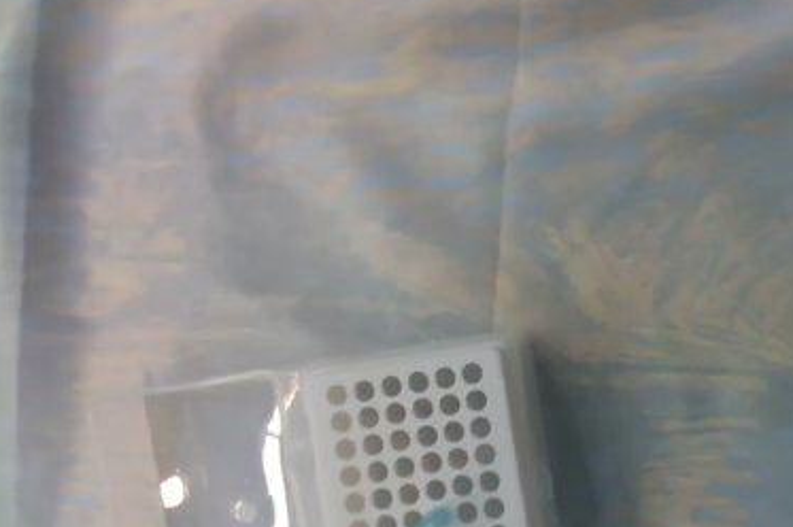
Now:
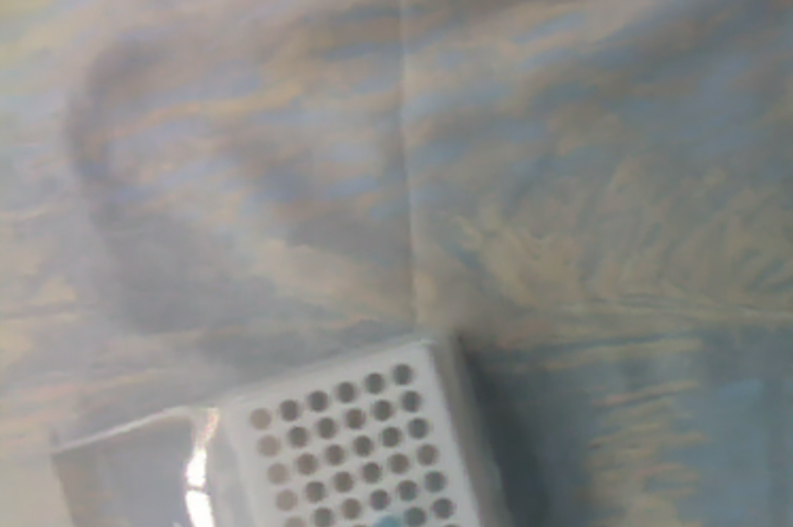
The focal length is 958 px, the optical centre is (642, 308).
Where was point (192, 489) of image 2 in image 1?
[270, 444]
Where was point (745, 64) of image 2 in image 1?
out of view
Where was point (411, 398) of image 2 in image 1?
[477, 397]
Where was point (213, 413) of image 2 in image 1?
[294, 381]
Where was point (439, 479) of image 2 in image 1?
[493, 479]
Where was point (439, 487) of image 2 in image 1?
[492, 487]
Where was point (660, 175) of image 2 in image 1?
[750, 212]
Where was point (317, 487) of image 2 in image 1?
[380, 468]
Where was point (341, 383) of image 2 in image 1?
[414, 372]
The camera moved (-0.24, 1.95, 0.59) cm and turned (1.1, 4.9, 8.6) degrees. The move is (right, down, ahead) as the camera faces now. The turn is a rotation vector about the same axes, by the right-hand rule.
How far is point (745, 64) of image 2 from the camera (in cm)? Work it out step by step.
Match in image 1: out of view, so can't triangulate
Estimated depth: about 41.2 cm
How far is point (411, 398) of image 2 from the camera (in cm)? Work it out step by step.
Match in image 1: (477, 397)
Lens distortion: small
With the camera's turn undone = (477, 397) rotated by (-1.1, -4.9, -8.6) degrees = (408, 448)
Disparity in y = 448 - 398 = 50 px
Pixels from centre = 448 - 308 = 140 px
Depth = (focal length * move down - pixels from centre * move ahead) / disparity = (958 * 1.95 - 140 * 0.59) / 50 = (1868.1 - 82.6) / 50 = 1785.5 / 50 = 35.7 cm
